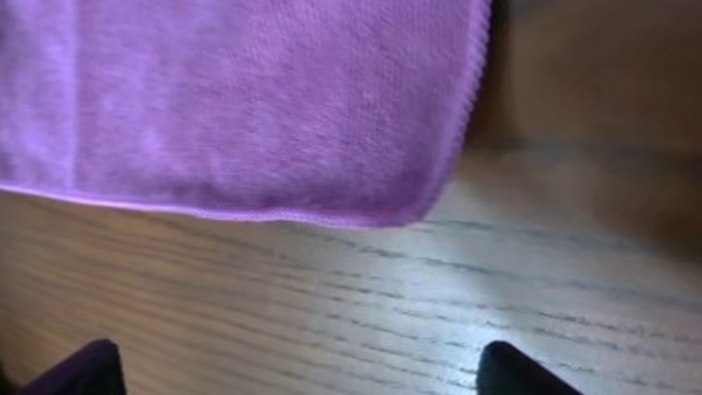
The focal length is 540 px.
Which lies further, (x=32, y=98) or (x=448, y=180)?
(x=32, y=98)

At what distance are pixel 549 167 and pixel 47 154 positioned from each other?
21.1 centimetres

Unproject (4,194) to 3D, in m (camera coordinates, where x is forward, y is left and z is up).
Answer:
(0.264, 0.183, 0.002)

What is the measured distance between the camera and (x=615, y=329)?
0.432ft

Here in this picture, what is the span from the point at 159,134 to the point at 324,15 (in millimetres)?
82

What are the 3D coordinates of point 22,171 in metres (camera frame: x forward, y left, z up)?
(0.242, 0.158, 0.013)

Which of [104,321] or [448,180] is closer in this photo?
[448,180]

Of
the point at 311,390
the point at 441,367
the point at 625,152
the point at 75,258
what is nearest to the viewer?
the point at 625,152

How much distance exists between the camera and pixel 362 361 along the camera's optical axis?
16.8 centimetres

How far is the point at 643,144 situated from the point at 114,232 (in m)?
0.193

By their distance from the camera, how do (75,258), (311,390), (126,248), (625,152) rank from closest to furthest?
(625,152) → (311,390) → (126,248) → (75,258)

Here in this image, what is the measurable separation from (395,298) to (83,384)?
0.097m

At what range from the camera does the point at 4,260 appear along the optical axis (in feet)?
0.895

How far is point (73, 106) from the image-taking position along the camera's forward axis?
0.719ft

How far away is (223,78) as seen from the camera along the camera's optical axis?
0.175m

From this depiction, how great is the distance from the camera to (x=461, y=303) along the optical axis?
5.88 inches

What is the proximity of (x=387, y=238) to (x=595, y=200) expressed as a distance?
0.055 m

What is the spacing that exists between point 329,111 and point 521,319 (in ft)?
0.252

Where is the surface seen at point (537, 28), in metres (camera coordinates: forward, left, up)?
(0.130, -0.044, 0.040)

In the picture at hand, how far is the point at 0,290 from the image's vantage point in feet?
0.913

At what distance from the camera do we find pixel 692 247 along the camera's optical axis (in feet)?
0.400

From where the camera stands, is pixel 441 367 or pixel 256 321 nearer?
pixel 441 367

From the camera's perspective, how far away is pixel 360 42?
151 mm
